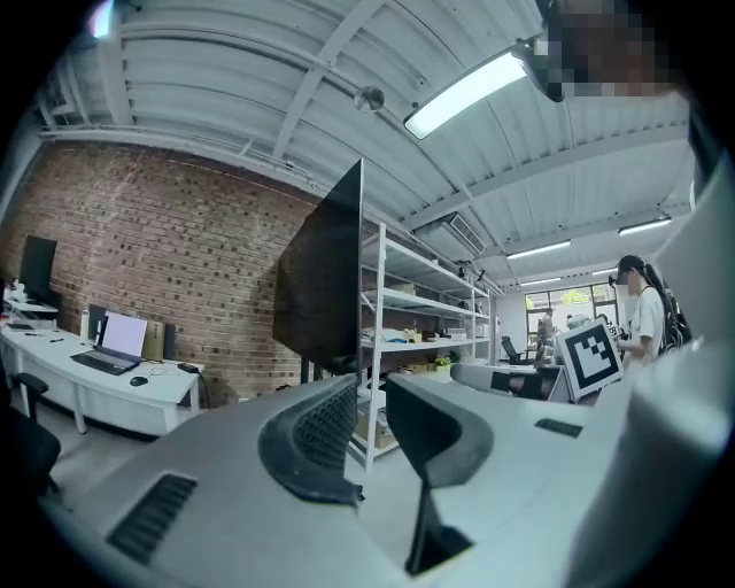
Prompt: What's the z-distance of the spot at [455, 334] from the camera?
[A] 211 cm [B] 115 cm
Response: [A] 211 cm

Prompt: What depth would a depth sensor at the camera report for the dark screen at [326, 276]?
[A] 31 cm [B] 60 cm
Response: [B] 60 cm

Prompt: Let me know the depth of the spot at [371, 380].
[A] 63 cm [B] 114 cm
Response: [B] 114 cm

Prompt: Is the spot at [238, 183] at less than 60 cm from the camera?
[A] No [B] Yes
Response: [A] No

